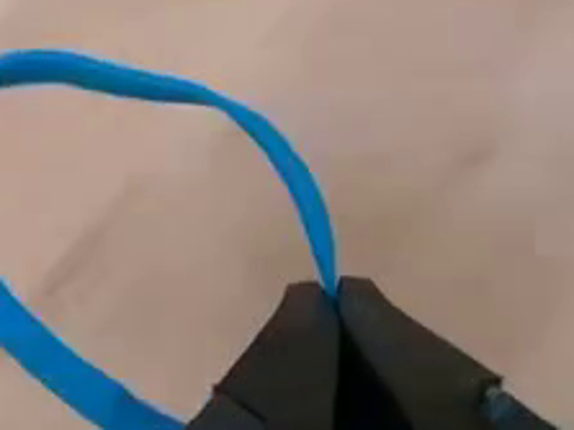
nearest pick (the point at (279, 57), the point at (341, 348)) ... the point at (341, 348)
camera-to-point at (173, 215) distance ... 0.190 m
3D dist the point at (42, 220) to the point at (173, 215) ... 0.031 m
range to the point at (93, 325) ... 0.191 m
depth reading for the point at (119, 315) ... 0.190 m
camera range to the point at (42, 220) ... 0.191 m
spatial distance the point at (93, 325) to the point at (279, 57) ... 0.074 m
